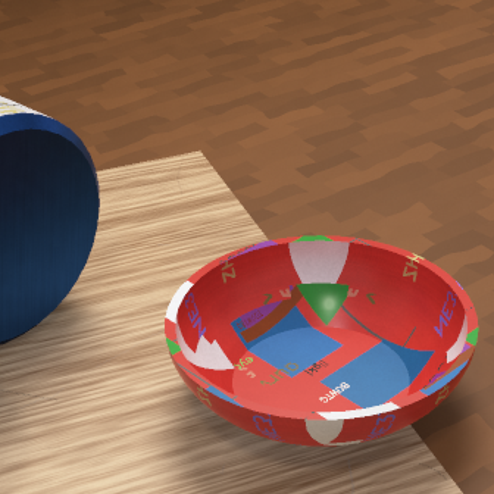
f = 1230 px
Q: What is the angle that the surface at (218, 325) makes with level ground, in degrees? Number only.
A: 48
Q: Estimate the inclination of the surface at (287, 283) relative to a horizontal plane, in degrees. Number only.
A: 53
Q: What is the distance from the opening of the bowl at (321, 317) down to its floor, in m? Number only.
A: 0.025
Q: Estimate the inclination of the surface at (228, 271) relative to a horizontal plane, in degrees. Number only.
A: 77
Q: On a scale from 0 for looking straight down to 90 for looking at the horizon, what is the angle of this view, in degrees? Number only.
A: 58
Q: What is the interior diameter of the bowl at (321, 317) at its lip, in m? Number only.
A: 0.094
